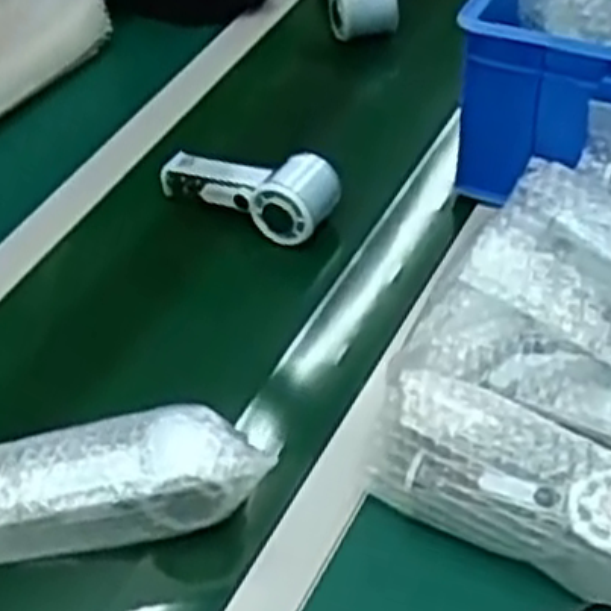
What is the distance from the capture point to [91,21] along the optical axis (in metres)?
1.10

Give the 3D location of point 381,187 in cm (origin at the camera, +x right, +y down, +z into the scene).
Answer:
(6.3, -9.9, 91.6)

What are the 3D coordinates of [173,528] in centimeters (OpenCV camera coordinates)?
(-8.4, 14.2, 68.3)

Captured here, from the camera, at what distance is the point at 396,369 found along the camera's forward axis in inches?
26.50

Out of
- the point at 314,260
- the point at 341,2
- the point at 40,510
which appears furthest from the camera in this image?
the point at 341,2

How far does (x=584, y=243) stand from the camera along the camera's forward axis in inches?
28.29

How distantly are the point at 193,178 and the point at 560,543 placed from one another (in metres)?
0.46

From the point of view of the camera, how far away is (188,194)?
3.054 ft

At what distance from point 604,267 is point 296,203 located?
0.26 meters

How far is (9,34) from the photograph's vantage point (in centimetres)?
104.5

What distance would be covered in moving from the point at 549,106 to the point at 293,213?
21.8cm

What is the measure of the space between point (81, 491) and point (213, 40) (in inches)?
25.56

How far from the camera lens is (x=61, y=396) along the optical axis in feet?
3.55

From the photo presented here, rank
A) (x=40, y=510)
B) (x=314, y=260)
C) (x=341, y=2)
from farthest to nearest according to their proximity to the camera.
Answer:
(x=341, y=2) > (x=314, y=260) > (x=40, y=510)

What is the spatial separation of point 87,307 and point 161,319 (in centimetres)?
7.8

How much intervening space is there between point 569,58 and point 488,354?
24.3 cm

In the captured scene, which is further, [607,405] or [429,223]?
[429,223]

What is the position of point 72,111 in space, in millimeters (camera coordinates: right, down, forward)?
(-252, -210, 1161)

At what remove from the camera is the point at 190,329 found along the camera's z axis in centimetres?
101.4

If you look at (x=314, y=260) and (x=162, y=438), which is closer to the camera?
(x=162, y=438)

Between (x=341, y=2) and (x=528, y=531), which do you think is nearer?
(x=528, y=531)

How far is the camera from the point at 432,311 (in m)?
0.72

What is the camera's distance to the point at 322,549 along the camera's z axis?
718 millimetres
